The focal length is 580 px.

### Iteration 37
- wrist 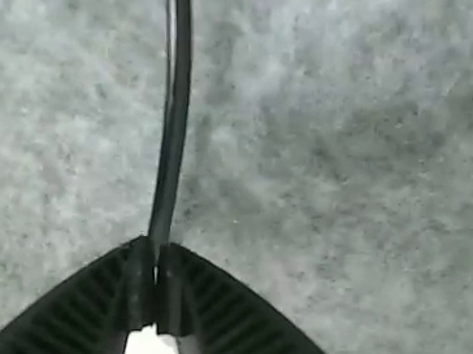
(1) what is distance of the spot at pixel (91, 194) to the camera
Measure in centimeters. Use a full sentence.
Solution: Relative to the camera, the spot at pixel (91, 194) sits at a depth of 13.3 cm.
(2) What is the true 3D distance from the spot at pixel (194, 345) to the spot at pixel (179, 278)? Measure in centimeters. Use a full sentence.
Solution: Going straight from the spot at pixel (194, 345) to the spot at pixel (179, 278) covers 1.7 cm.
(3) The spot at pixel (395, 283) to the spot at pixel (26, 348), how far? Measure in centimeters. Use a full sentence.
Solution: Measured in 3D, the distance from the spot at pixel (395, 283) to the spot at pixel (26, 348) is 9.1 cm.
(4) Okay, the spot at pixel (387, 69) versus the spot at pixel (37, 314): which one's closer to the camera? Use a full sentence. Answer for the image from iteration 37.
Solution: Out of the spot at pixel (387, 69) and the spot at pixel (37, 314), closest to the camera is the spot at pixel (37, 314).

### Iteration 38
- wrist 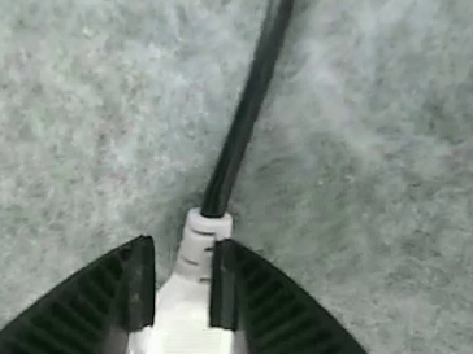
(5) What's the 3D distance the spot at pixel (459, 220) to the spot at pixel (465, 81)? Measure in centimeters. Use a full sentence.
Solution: Measured point to point, the spot at pixel (459, 220) and the spot at pixel (465, 81) are 3.1 cm apart.
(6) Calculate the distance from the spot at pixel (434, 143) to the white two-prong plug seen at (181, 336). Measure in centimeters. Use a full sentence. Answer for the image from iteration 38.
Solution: The estimated distance from the white two-prong plug seen at (181, 336) to the spot at pixel (434, 143) is 6.5 cm.

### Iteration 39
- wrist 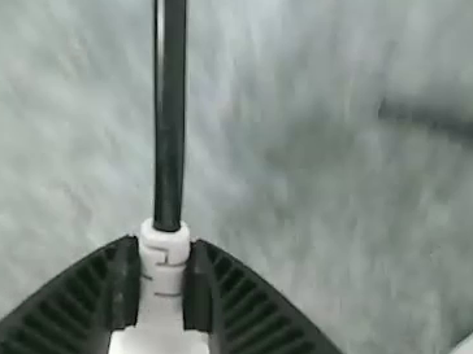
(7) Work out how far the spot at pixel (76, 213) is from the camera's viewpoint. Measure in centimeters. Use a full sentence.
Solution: From the lens, the spot at pixel (76, 213) is about 18.0 cm away.
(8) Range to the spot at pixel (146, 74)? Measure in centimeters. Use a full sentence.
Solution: Measured from the camera, the spot at pixel (146, 74) is 17.3 cm away.

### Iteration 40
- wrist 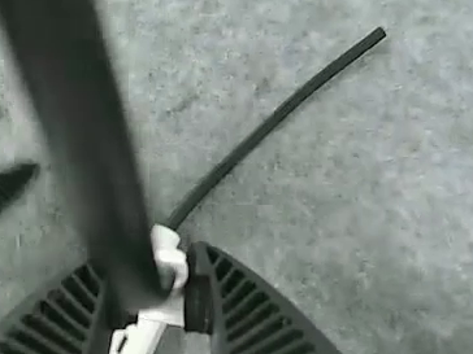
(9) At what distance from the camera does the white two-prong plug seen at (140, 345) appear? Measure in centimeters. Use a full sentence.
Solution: The camera is separated from the white two-prong plug seen at (140, 345) by 20.3 cm.
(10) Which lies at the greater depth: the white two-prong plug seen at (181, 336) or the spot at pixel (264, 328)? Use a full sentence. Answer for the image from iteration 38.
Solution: Between the spot at pixel (264, 328) and the white two-prong plug seen at (181, 336), the one that lies farther from the camera is the white two-prong plug seen at (181, 336).
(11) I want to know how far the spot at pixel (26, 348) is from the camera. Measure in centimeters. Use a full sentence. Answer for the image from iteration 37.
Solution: The distance from the camera to the spot at pixel (26, 348) is 9.1 cm.
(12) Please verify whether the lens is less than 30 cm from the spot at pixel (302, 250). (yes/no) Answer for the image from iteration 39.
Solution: Yes.
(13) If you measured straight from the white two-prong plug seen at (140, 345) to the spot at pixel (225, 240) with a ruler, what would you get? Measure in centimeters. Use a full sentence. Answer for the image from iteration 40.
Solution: distance from the white two-prong plug seen at (140, 345) to the spot at pixel (225, 240) is roughly 5.6 cm
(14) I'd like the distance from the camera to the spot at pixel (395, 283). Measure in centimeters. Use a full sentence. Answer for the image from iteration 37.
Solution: Seen from the camera, the spot at pixel (395, 283) lies at a depth of 14.8 cm.
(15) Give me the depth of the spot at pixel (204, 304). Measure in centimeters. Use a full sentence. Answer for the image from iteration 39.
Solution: Relative to the camera, the spot at pixel (204, 304) sits at a depth of 11.3 cm.
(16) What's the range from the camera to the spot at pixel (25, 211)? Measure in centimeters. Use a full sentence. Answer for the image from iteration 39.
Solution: The spot at pixel (25, 211) is at a depth of 17.8 cm.
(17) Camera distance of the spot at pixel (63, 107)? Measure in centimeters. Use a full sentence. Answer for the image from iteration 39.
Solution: The spot at pixel (63, 107) appears at a camera distance of 17.2 cm.
